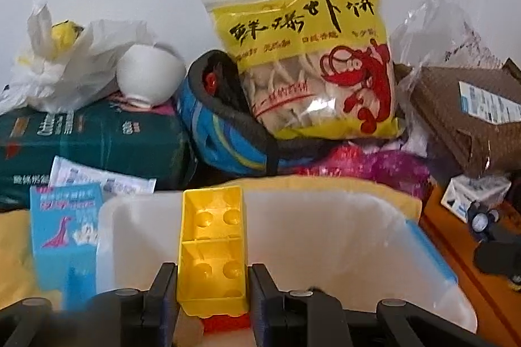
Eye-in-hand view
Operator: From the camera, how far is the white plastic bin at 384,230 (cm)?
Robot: Close to 39.4 centimeters.
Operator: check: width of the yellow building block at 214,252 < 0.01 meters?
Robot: nope
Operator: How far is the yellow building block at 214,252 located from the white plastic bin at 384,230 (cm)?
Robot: Close to 29.4 centimeters.
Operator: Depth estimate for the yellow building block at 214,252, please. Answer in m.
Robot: Approximately 0.154 meters.
